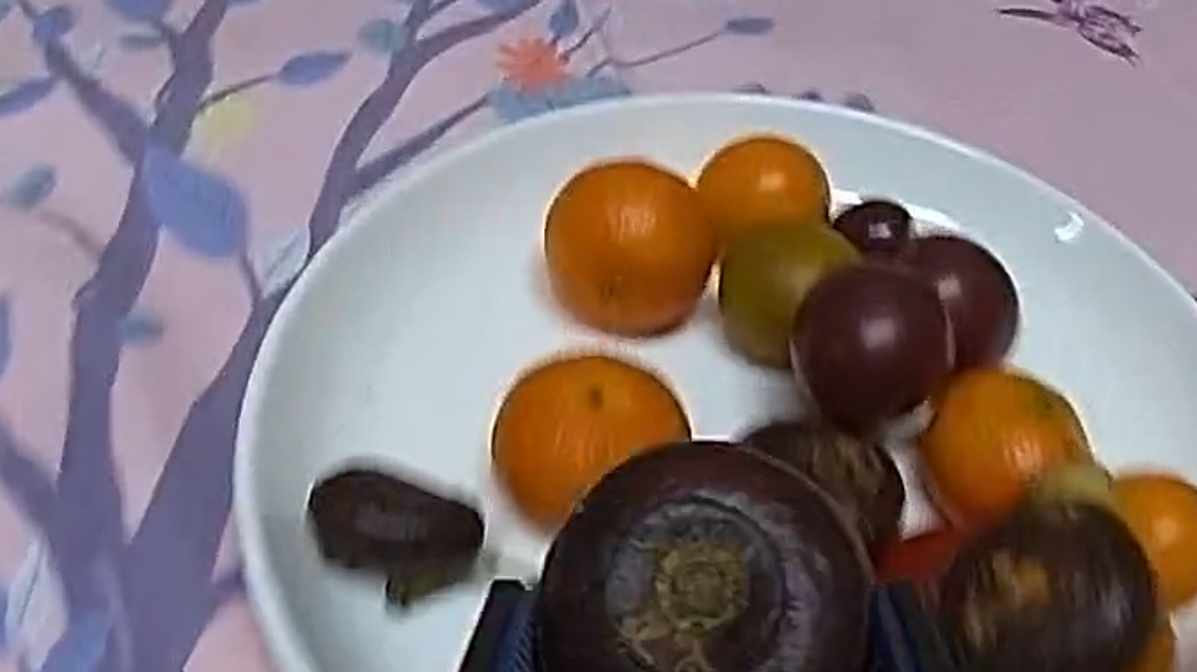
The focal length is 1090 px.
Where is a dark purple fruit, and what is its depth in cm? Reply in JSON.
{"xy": [699, 591], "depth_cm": 10.9}
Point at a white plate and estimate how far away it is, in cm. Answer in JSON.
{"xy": [394, 351], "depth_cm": 26.5}
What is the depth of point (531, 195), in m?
0.305
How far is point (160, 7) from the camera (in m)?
0.372
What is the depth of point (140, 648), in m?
0.212
